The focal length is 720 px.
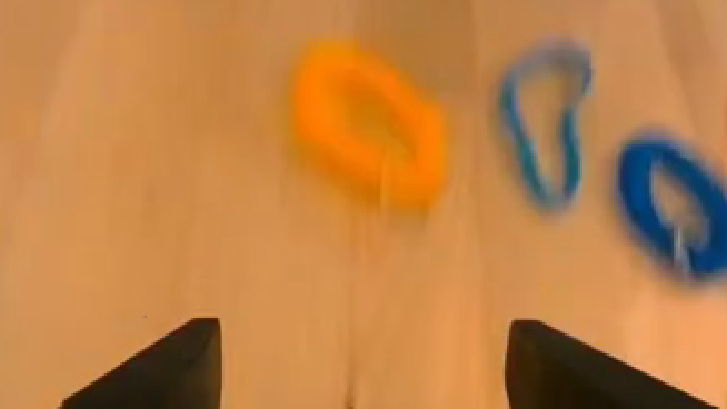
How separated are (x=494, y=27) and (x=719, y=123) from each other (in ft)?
0.333

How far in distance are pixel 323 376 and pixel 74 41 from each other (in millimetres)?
132

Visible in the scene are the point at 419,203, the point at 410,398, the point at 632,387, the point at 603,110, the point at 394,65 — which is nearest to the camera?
the point at 632,387

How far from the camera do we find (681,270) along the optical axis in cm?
25.6

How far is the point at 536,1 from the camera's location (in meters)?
0.310

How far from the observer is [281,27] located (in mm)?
256

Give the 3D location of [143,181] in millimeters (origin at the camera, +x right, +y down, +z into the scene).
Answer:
(-65, -7, 207)

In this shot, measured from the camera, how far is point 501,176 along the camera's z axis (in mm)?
254

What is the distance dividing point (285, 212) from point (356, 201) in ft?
0.080

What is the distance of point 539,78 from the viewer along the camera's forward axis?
28.6 centimetres

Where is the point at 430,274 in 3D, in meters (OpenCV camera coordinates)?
(0.020, 0.022, 0.224)

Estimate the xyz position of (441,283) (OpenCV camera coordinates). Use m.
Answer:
(0.023, 0.024, 0.224)

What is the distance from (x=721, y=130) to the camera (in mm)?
307

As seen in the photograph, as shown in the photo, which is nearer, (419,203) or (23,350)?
(23,350)

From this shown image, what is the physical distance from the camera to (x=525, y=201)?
252 millimetres

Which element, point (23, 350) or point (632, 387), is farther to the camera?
point (23, 350)

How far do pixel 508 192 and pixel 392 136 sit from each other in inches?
1.74

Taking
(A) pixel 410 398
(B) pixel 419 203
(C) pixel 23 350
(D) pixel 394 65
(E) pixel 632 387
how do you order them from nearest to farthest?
1. (E) pixel 632 387
2. (C) pixel 23 350
3. (A) pixel 410 398
4. (B) pixel 419 203
5. (D) pixel 394 65

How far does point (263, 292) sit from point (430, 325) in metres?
0.051

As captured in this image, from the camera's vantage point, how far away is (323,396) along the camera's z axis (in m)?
0.193

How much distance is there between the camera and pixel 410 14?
0.281 metres

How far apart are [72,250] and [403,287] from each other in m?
0.096

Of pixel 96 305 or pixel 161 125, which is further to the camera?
pixel 161 125
